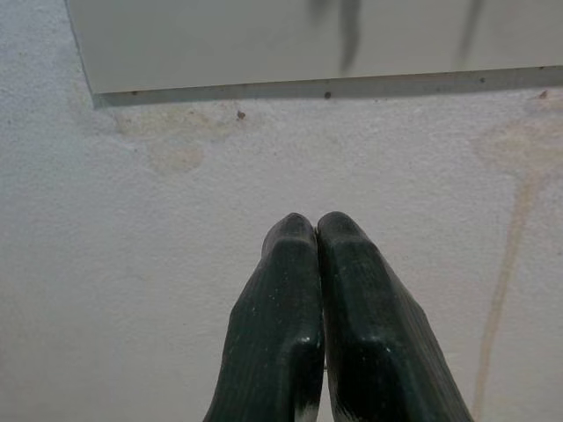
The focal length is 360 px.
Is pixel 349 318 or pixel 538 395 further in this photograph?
pixel 538 395

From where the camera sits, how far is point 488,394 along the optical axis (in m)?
0.311

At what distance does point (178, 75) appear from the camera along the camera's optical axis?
21.2 centimetres

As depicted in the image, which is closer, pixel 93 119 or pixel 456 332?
pixel 93 119

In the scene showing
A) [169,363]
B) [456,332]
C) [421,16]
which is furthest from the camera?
[169,363]

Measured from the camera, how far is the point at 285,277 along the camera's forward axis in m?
0.067

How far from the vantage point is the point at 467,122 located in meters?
0.206

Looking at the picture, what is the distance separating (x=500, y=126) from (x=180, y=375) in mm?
341

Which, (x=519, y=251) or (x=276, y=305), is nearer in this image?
(x=276, y=305)

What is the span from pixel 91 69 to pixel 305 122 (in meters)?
0.135

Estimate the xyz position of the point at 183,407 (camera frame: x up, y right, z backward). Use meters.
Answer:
(-0.209, -0.104, -0.374)

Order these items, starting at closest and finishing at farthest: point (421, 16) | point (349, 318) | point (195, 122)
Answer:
point (349, 318) → point (421, 16) → point (195, 122)

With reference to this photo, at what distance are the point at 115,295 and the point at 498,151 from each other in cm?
30.9

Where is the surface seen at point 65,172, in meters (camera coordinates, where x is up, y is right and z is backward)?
(0.026, -0.156, -0.255)

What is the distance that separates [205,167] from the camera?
24.0 centimetres

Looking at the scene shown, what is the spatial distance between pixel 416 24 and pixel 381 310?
175mm

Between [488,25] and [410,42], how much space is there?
3.8 cm

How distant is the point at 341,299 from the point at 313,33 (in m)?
0.169

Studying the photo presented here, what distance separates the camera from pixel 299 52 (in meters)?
0.198

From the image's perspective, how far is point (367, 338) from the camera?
57mm

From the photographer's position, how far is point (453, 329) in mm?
282

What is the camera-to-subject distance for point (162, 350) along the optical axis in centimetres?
33.5

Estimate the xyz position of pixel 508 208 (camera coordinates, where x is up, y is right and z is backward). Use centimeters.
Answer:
(0.0, 14.5, -22.8)
